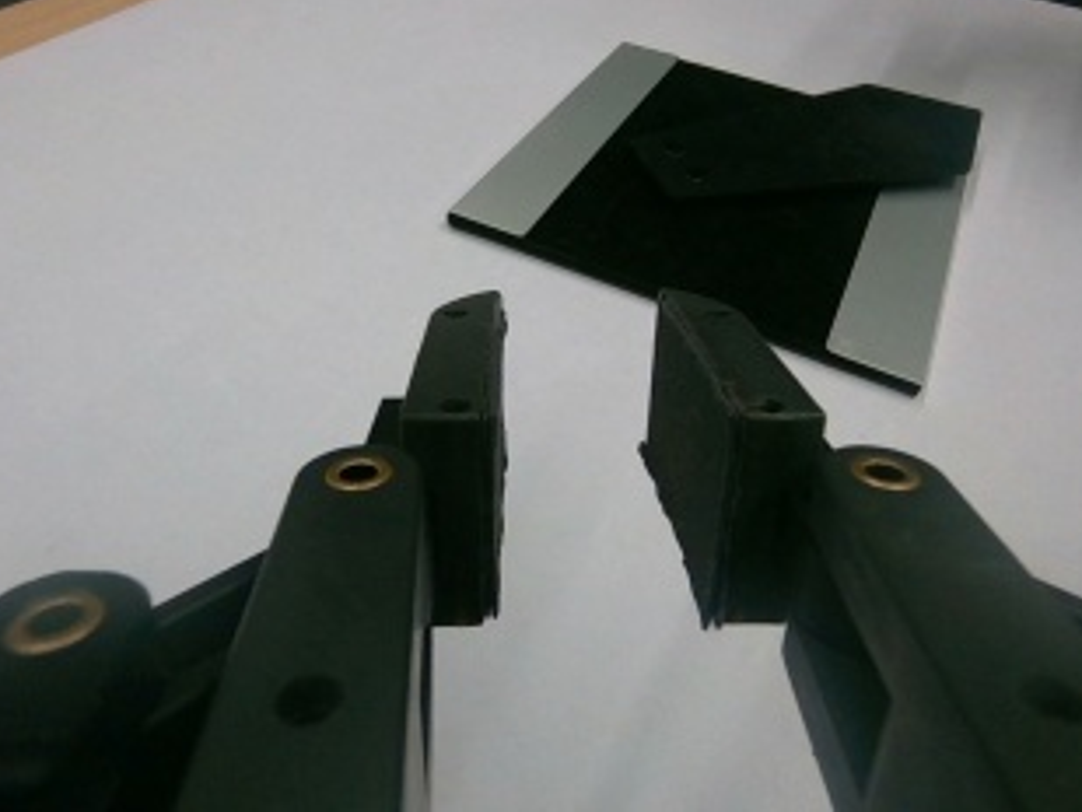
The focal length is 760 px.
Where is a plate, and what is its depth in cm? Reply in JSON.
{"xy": [579, 218], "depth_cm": 26.5}
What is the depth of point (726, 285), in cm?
24.5
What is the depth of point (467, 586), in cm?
8.6
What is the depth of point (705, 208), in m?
0.272
